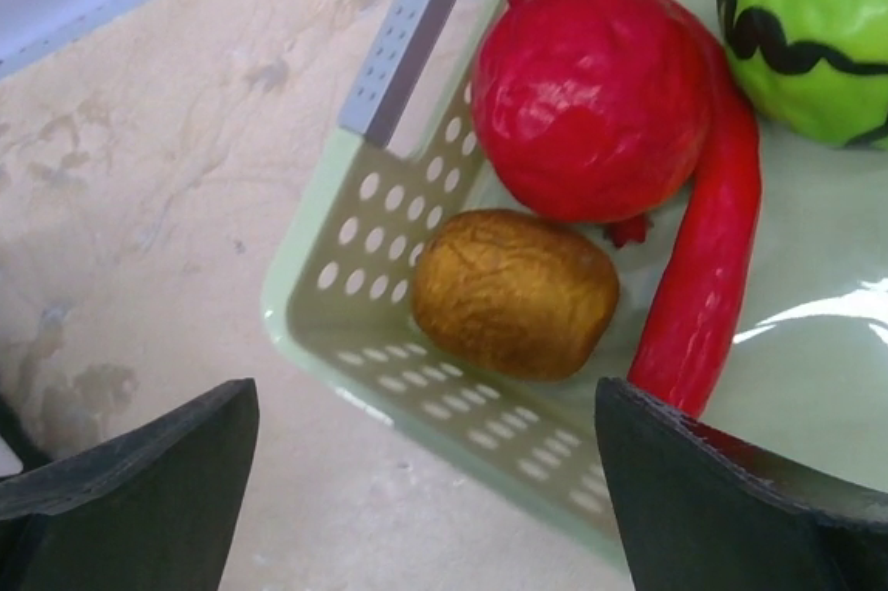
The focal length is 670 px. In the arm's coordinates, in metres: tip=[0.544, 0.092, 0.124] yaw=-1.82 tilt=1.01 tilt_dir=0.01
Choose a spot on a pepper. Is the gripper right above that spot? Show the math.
Pepper: at (686, 342)
Going straight down, the gripper lands at: (521, 389)
Offset right in the image: about 0.054 m
Offset up in the image: about 0.014 m
Image right, in the arm's axes = (cos(yaw), sin(yaw)) = (cos(-1.82), sin(-1.82)) = (-0.247, -0.969)
Image up, in the arm's axes = (-sin(yaw), cos(yaw)) = (0.969, -0.247)
Move = offset right * image right + offset up * image up = 0.054 * (-0.247, -0.969) + 0.014 * (0.969, -0.247) = (0.000, -0.056) m
Target = tip + move = (0.544, 0.092) + (0.000, -0.056) = (0.544, 0.036) m
Distance to move = sqrt(0.000^2 + (-0.056)^2) = 0.056 m
Lined up (within 0.02 m)? 0.056 >= 0.02, so no
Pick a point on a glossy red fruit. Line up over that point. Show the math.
Glossy red fruit: at (590, 87)
Going straight down, the gripper lands at: (521, 389)
Offset right in the image: about 0.036 m
Offset up in the image: about 0.080 m
Image right, in the arm's axes = (cos(yaw), sin(yaw)) = (cos(-1.82), sin(-1.82)) = (-0.247, -0.969)
Image up, in the arm's axes = (-sin(yaw), cos(yaw)) = (0.969, -0.247)
Move = offset right * image right + offset up * image up = 0.036 * (-0.247, -0.969) + 0.080 * (0.969, -0.247) = (0.069, -0.055) m
Target = tip + move = (0.544, 0.092) + (0.069, -0.055) = (0.613, 0.037) m
Distance to move = sqrt(0.069^2 + (-0.055)^2) = 0.088 m
Already lined up (within 0.02 m)? 0.088 >= 0.02, so no
